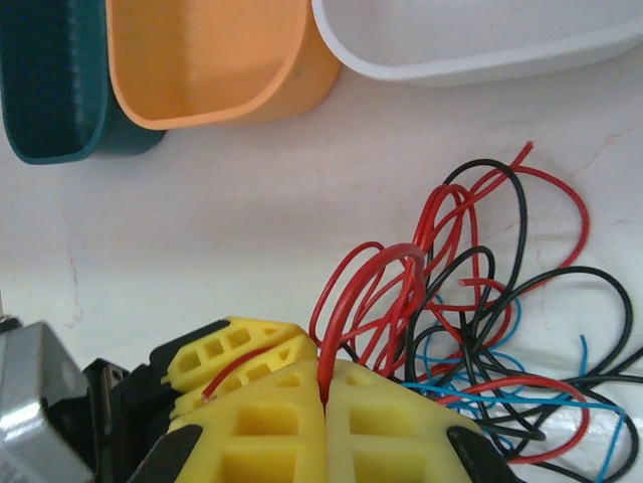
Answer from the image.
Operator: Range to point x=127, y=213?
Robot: about 15.1 inches
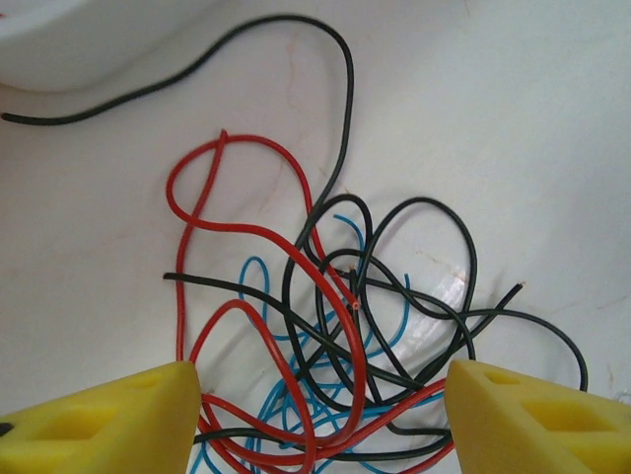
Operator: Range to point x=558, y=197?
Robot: about 8.5 inches
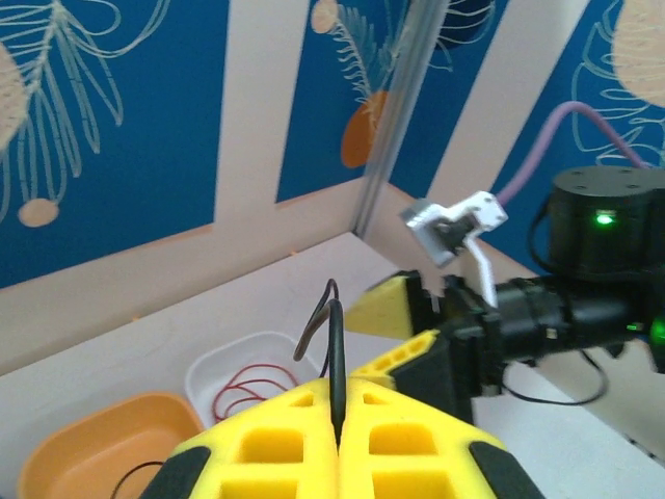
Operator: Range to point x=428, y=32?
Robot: about 28.6 inches
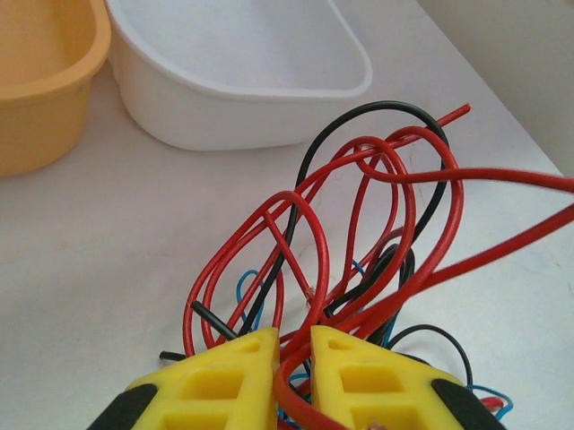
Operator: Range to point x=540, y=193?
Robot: about 16.4 inches
